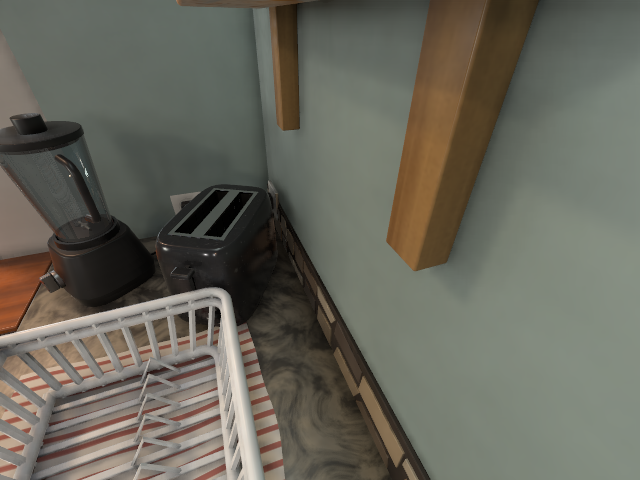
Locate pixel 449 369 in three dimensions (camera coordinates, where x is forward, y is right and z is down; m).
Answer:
(0.244, 0.107, 0.107)

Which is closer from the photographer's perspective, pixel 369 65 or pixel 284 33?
pixel 369 65

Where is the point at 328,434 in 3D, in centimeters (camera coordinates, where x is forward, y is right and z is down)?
(44.1, 1.3, 28.9)

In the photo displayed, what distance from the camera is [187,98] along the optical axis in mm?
682

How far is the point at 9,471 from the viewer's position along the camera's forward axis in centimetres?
39.8

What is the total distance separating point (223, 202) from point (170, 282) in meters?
0.19

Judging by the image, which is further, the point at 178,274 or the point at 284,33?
the point at 178,274

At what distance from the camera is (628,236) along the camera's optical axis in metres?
0.12

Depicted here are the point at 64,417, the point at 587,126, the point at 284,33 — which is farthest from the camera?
the point at 64,417

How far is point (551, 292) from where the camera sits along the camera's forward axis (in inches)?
5.99

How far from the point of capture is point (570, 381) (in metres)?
0.15

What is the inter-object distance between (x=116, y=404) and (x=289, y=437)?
0.28m

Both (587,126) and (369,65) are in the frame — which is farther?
(369,65)

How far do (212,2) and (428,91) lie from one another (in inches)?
11.24

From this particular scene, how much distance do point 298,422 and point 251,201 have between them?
410 millimetres

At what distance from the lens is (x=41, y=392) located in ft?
1.58

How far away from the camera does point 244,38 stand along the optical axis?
657mm

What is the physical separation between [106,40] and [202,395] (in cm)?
68.9

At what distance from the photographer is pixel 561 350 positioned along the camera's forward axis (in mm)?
153

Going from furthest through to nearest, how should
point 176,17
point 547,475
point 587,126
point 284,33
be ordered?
point 176,17 → point 284,33 → point 547,475 → point 587,126

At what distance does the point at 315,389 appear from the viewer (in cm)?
49.4

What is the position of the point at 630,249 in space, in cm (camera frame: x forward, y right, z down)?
(11.9, 12.4, 0.4)

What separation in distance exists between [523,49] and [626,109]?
55 mm
